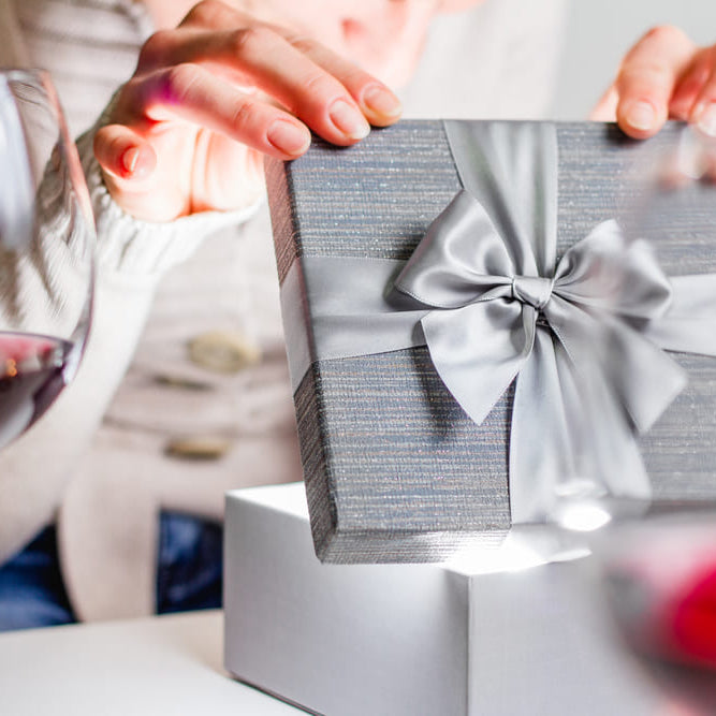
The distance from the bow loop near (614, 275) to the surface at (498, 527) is 9.2 centimetres.
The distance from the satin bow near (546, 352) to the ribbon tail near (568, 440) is 3.0 centimetres.
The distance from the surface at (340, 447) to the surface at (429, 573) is 4.9 centimetres.
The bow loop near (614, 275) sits 47.5 centimetres from the camera.
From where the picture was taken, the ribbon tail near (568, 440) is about 46.1 centimetres away.
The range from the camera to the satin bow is 47.0 centimetres.
